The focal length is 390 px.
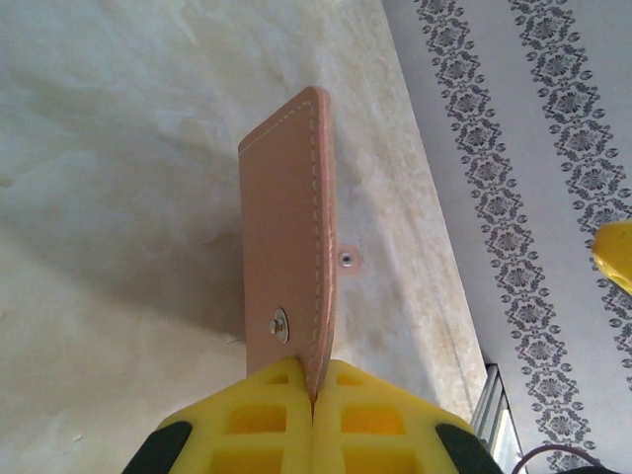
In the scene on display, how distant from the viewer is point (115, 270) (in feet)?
0.47

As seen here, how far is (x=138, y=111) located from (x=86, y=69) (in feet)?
0.08

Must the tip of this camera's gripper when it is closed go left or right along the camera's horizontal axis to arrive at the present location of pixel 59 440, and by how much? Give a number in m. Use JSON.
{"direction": "left", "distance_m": 0.076}

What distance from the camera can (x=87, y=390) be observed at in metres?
0.12

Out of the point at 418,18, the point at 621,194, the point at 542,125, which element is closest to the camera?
the point at 621,194

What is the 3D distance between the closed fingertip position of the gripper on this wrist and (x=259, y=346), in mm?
23

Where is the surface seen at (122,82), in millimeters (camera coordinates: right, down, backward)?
(-81, -69, -167)

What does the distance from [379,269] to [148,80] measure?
0.24 metres

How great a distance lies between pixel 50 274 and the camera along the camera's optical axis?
125 millimetres

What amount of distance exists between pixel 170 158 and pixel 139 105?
2.6 centimetres

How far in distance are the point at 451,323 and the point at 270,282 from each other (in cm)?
44.3

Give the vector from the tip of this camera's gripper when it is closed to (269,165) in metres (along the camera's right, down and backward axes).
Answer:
(-0.011, -0.053, -0.002)

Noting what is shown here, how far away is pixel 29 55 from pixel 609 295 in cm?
69.6

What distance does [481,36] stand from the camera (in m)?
0.62

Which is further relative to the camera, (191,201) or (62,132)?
(191,201)

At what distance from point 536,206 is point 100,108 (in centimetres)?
62.3

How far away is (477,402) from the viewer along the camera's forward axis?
1.630 ft

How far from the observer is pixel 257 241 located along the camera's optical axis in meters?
0.11

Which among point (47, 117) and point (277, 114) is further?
point (47, 117)

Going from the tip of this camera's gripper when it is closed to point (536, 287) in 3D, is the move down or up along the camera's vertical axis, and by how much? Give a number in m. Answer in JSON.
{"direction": "down", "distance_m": 0.041}

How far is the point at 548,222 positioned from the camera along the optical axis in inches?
23.28

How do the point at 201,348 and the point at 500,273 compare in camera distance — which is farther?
the point at 500,273

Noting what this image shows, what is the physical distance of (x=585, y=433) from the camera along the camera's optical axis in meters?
0.58

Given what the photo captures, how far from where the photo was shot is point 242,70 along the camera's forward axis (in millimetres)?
246

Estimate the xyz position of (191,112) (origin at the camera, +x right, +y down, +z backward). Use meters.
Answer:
(-0.060, -0.065, -0.198)

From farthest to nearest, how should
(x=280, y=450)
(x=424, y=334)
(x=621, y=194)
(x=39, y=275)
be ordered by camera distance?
(x=621, y=194) > (x=424, y=334) > (x=39, y=275) > (x=280, y=450)

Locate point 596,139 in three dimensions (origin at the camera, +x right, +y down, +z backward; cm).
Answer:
(41.5, -14.5, -55.4)
